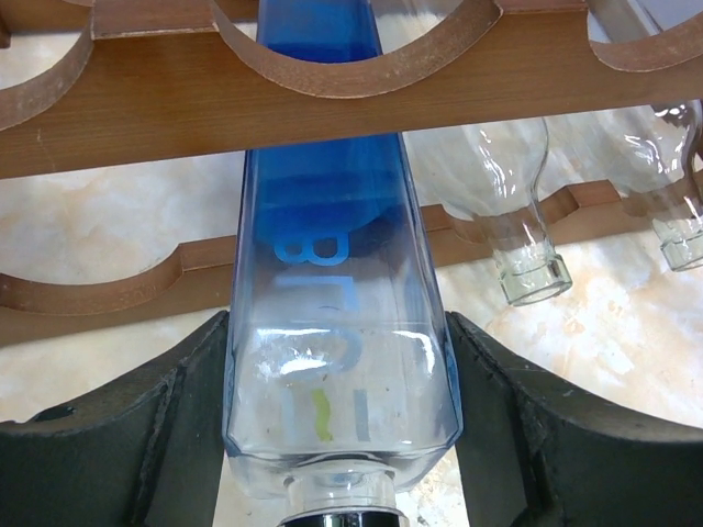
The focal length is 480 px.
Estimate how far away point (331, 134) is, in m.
0.14
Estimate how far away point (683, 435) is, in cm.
4.3
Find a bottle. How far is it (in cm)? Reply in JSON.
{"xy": [342, 392], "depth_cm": 11.3}
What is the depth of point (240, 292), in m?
0.13
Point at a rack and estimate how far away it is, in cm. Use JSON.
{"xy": [232, 98], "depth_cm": 11.9}
